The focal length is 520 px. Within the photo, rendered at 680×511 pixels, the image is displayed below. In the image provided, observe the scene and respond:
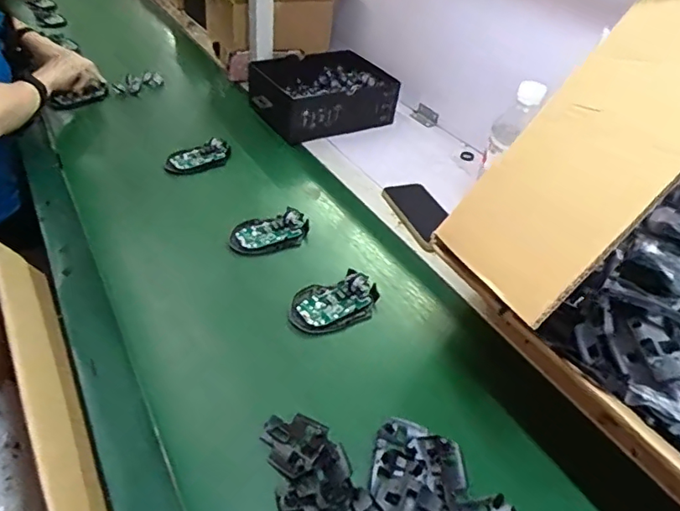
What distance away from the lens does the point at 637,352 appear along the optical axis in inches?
17.42

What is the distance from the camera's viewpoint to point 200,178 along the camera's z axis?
86.9 cm

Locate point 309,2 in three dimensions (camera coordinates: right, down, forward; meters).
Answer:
(-0.062, -0.511, 1.007)

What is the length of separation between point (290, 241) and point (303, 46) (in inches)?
21.16

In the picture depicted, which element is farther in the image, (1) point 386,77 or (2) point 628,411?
(1) point 386,77

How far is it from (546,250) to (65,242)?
0.610 meters

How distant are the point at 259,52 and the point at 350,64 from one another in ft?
0.614

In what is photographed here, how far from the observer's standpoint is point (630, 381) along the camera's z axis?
0.440m

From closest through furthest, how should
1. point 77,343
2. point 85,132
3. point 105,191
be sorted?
1. point 77,343
2. point 85,132
3. point 105,191

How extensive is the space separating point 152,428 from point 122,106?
772 millimetres

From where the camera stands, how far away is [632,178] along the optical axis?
1.267 feet

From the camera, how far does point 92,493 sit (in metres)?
0.477

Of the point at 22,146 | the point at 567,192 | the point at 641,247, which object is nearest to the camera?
the point at 567,192

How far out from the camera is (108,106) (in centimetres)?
102.4

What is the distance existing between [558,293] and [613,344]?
3.86 inches

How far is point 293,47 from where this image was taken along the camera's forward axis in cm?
104.2

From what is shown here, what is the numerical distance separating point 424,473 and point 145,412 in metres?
0.273

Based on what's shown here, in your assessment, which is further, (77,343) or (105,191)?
(105,191)

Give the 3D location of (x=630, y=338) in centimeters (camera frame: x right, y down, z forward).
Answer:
(23.9, 6.7, 44.9)

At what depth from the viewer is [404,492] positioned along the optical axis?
47.1 cm

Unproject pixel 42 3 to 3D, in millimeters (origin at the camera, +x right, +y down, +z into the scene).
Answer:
(-819, -692, 1326)

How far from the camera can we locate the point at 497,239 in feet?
1.530
